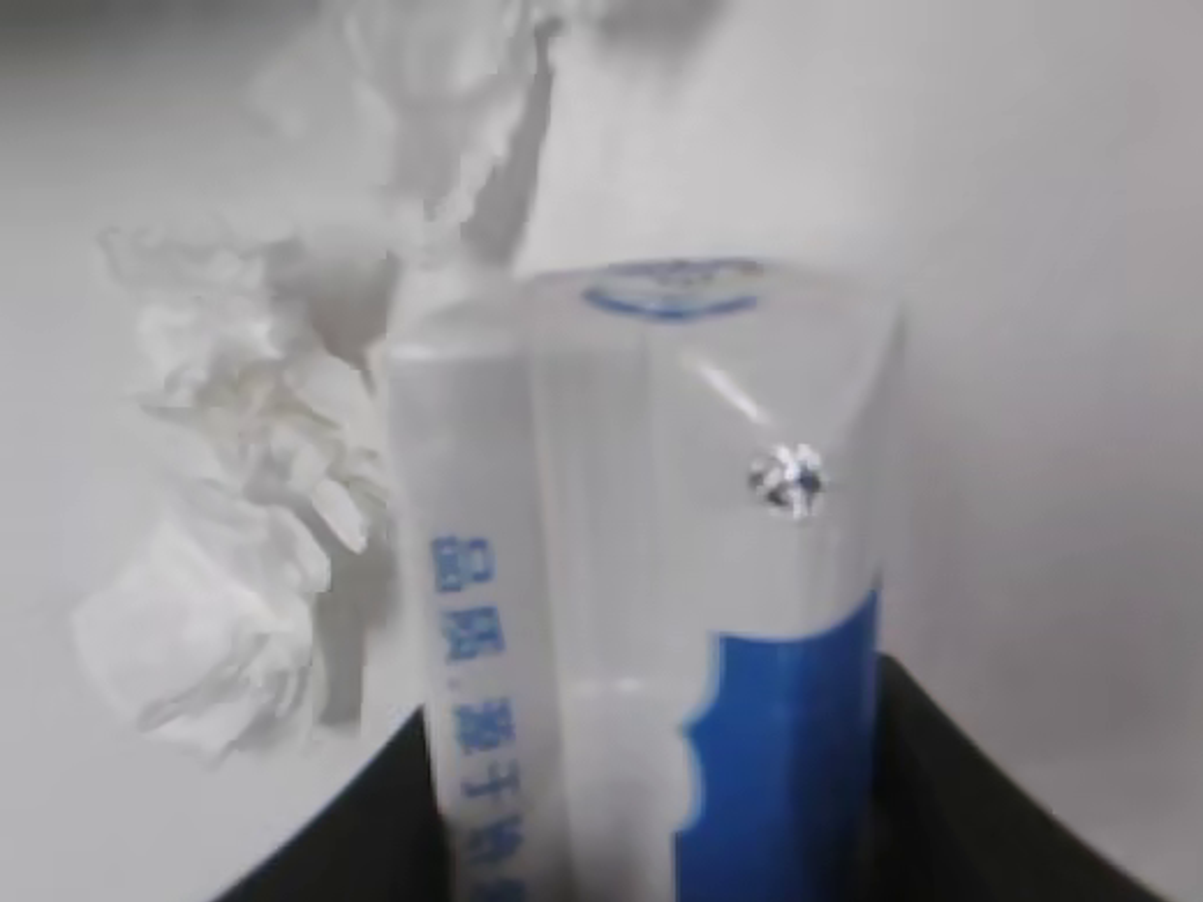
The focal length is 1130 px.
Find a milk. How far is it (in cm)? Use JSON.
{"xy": [635, 695], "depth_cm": 8.8}
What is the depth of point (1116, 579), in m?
0.215
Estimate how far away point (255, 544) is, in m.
0.224
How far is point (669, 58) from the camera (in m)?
0.198
